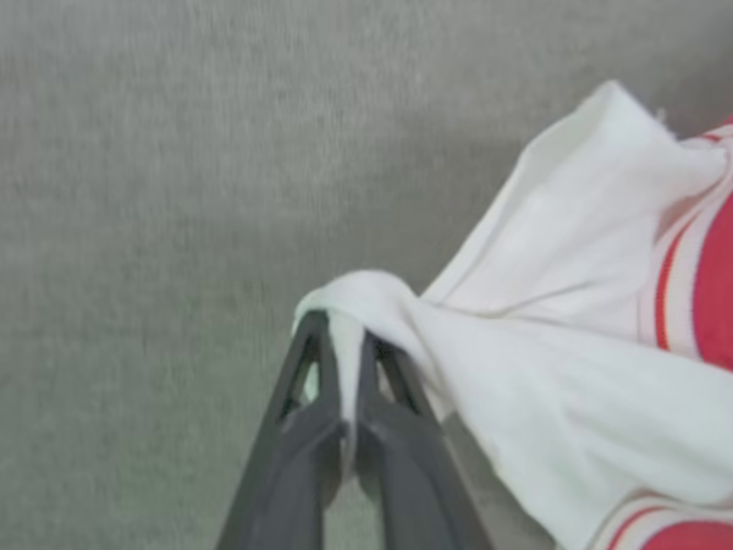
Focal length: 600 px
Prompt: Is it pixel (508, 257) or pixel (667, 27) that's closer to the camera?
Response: pixel (508, 257)

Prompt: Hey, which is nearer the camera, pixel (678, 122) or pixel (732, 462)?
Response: pixel (732, 462)

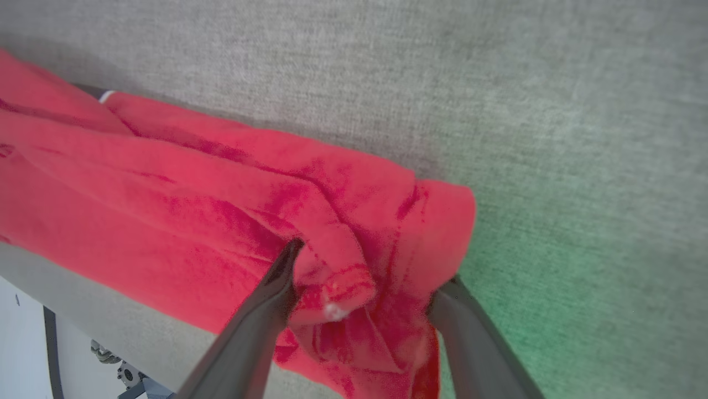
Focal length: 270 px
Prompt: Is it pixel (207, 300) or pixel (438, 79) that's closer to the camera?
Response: pixel (438, 79)

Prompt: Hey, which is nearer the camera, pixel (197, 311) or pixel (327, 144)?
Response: pixel (327, 144)

